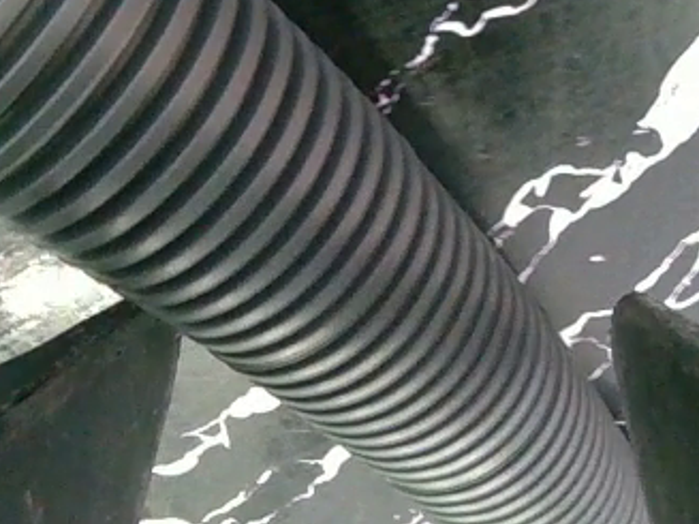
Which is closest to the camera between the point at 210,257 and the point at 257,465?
The point at 210,257 is nearer.
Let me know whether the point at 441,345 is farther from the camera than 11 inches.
No
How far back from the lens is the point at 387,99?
5.9 inches, roughly.
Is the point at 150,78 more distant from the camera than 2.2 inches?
Yes
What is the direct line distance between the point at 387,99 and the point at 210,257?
About 2.1 inches apart.
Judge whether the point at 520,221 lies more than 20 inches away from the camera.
No
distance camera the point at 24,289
Approximately 6.2 inches.
